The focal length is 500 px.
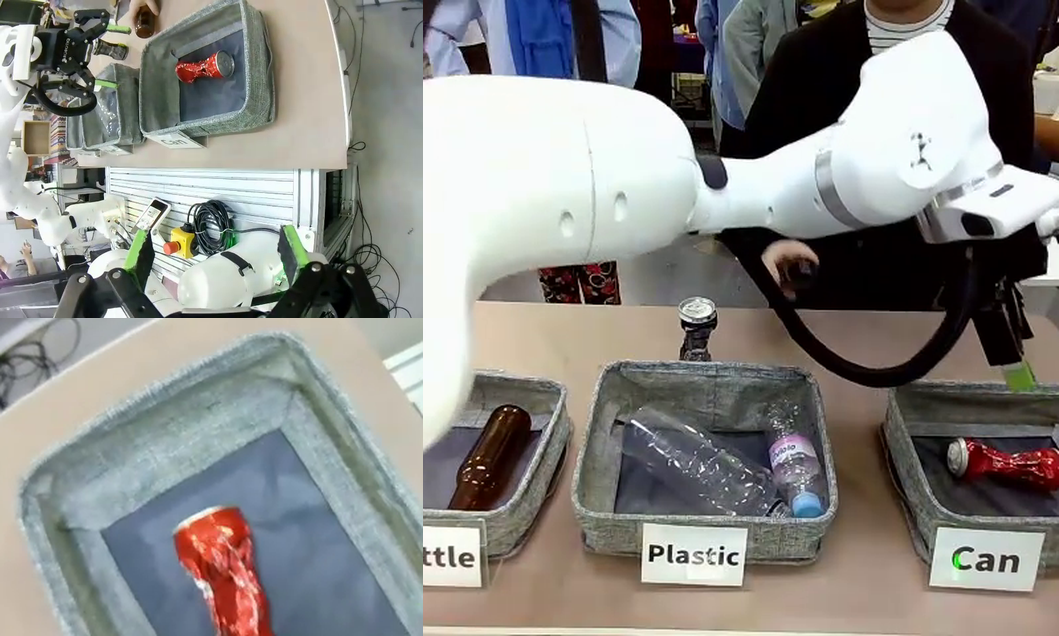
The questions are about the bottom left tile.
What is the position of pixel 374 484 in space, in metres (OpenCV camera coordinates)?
(0.113, 0.003, 0.336)

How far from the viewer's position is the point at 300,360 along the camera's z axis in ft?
1.075

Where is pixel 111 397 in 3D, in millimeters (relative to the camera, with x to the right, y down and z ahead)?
(-86, -69, 422)

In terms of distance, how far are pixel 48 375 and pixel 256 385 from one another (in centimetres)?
127.6

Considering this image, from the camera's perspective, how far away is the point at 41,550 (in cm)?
31.1

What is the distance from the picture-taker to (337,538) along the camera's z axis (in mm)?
354

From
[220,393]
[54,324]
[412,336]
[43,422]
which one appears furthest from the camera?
[54,324]

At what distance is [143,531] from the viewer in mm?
376

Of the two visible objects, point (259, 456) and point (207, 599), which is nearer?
point (207, 599)

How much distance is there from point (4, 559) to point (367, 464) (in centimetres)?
29.9

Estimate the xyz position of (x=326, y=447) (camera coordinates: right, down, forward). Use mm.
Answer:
(85, -22, 366)

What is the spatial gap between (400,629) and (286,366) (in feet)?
0.680

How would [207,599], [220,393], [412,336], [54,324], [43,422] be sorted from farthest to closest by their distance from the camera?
1. [54,324]
2. [412,336]
3. [43,422]
4. [220,393]
5. [207,599]

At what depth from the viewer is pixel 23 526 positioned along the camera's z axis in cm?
31.0

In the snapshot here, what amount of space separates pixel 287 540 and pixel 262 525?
0.022 meters

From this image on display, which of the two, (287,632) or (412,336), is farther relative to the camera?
(412,336)

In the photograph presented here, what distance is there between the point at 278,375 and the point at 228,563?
5.70 inches

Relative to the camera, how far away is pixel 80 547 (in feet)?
1.218

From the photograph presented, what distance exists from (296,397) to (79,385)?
192 millimetres

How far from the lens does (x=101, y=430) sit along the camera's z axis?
1.089ft

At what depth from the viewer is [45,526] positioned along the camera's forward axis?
0.328 meters

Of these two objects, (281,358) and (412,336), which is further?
(412,336)

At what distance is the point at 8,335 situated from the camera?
158.4 cm
